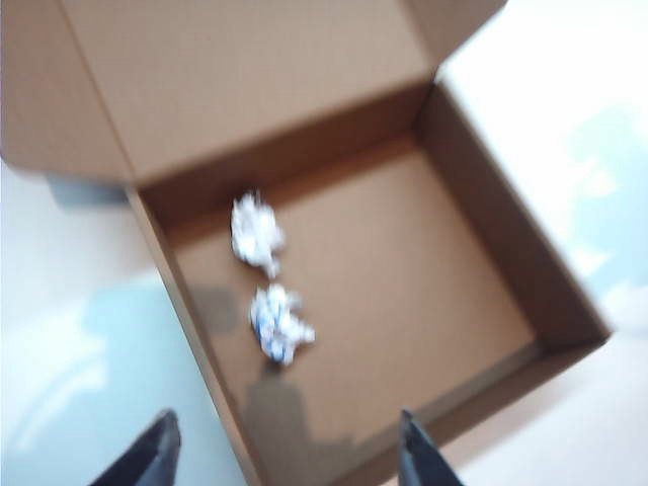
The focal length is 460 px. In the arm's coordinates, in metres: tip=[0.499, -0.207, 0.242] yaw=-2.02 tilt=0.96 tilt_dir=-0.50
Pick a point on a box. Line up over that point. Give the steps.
Box: at (443, 308)
Going straight down, the gripper lands at: (287, 453)
Gap right in the picture ≈ 0.100 m
Gap up in the picture ≈ 0.092 m
Picture right, in the arm's axes = (cos(yaw), sin(yaw)) = (cos(-2.02), sin(-2.02)) = (-0.434, -0.901)
Picture up, in the arm's axes = (-sin(yaw), cos(yaw)) = (0.901, -0.434)
Move = gap right × picture right + gap up × picture up = 0.100 × (-0.434, -0.901) + 0.092 × (0.901, -0.434) = (0.039, -0.130) m
Goal = tip + move = (0.499, -0.207) + (0.039, -0.130) = (0.538, -0.337) m
Distance to move = √(0.039² + (-0.130)²) = 0.136 m
Lined up already (within 0.02 m)? 0.136 ≥ 0.02, so no
